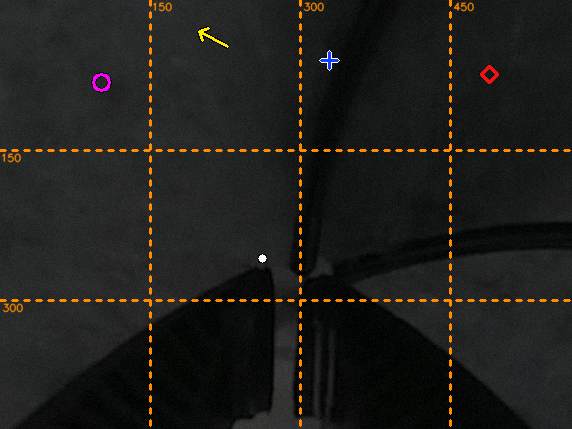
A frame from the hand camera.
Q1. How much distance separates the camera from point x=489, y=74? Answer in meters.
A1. The depth is 0.120 m.

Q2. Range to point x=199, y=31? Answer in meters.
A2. I'd estimate 0.119 m.

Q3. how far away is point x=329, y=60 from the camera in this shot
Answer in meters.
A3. Point x=329, y=60 sits about 0.120 m away.

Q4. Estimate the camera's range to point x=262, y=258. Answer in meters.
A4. Estimated at 0.138 m.

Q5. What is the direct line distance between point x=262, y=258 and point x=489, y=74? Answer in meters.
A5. They're about 0.043 m apart.

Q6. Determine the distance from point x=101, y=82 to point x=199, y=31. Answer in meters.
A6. The distance is about 0.015 m.

